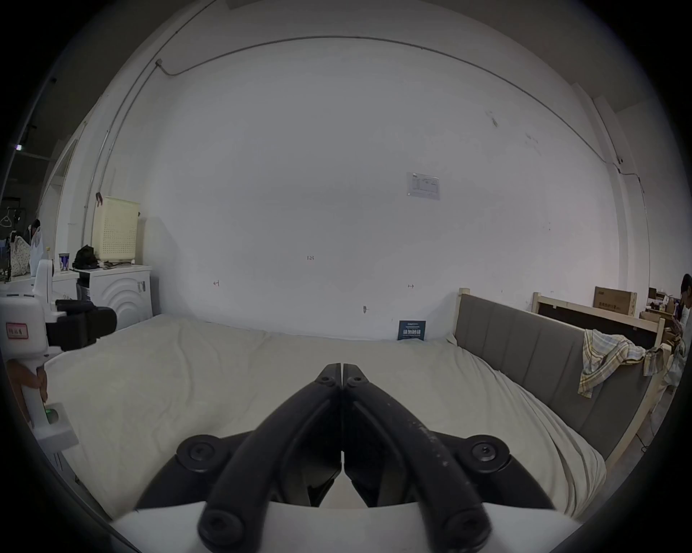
1. Looking at this photo, what's the depth of the spot at pixel (x=316, y=251)? Use a full sentence.
From the viewpoint of this photo, the spot at pixel (x=316, y=251) is 1176mm away.
2. Estimate depth: the spot at pixel (x=457, y=255). Use a full sentence.
The spot at pixel (x=457, y=255) sits 1189mm from the camera.
3. Checking: how far is the spot at pixel (x=332, y=278) from the spot at pixel (x=434, y=130)? Use a full sentence.
The estimated distance from the spot at pixel (x=434, y=130) to the spot at pixel (x=332, y=278) is 1260mm.
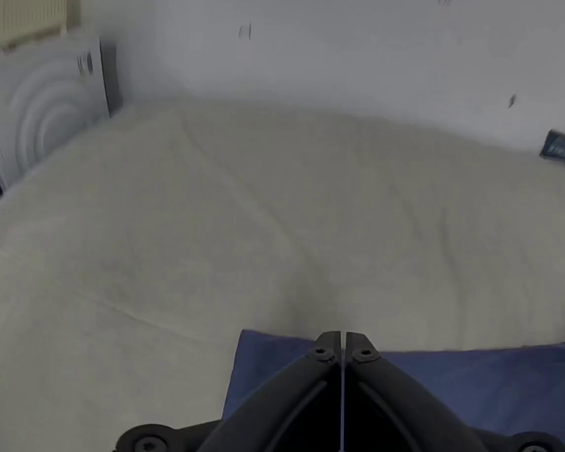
4. Looking at this photo, what's the depth of the spot at pixel (x=540, y=252)? Use a full sentence.
From the viewpoint of this photo, the spot at pixel (x=540, y=252) is 351mm away.
5. Estimate depth: the blue cloth at (x=513, y=399). Use a full sentence.
The blue cloth at (x=513, y=399) sits 189mm from the camera.
6. Checking: how far is the spot at pixel (x=540, y=252) from the blue cloth at (x=513, y=399)? Use a full sentence.
The estimated distance from the blue cloth at (x=513, y=399) to the spot at pixel (x=540, y=252) is 309mm.
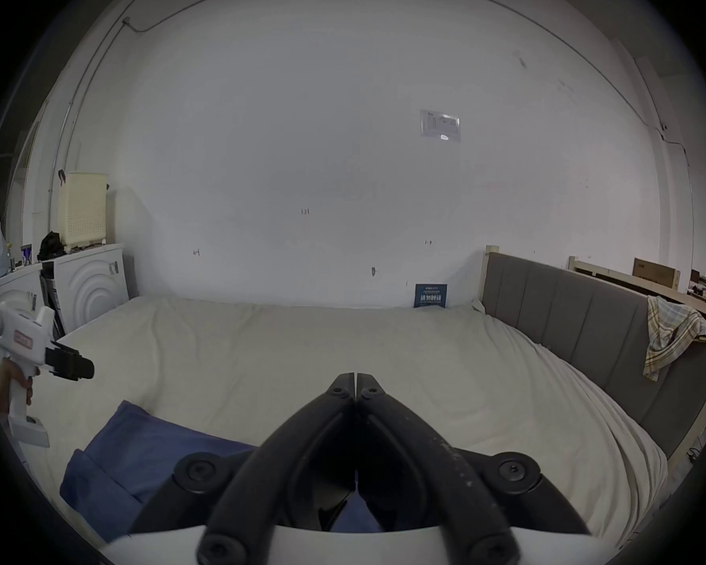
7. Looking at this photo, what's the depth of the spot at pixel (x=211, y=222)? Use a full sentence.
From the viewpoint of this photo, the spot at pixel (x=211, y=222) is 1025mm away.
8. Estimate depth: the spot at pixel (x=480, y=349). Use a full sentence.
The spot at pixel (x=480, y=349) sits 651mm from the camera.
9. Checking: how far is the spot at pixel (x=484, y=203) from the spot at pixel (x=409, y=296)? Use a full sentence.
The estimated distance from the spot at pixel (x=409, y=296) to the spot at pixel (x=484, y=203) is 652mm.
